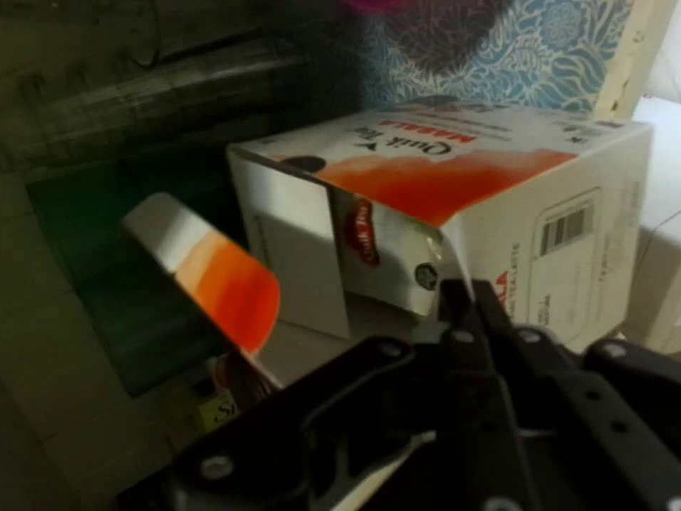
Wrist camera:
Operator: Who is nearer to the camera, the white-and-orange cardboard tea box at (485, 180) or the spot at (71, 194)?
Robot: The white-and-orange cardboard tea box at (485, 180).
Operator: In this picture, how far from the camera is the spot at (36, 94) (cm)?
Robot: Roughly 32.7 cm.
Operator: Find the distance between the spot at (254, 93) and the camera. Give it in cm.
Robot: Roughly 39.4 cm.
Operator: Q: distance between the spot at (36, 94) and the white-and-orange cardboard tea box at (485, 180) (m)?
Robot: Roughly 0.289 m.
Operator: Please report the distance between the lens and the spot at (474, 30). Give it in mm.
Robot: Roughly 261 mm.
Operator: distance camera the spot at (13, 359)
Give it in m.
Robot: Roughly 0.461 m.
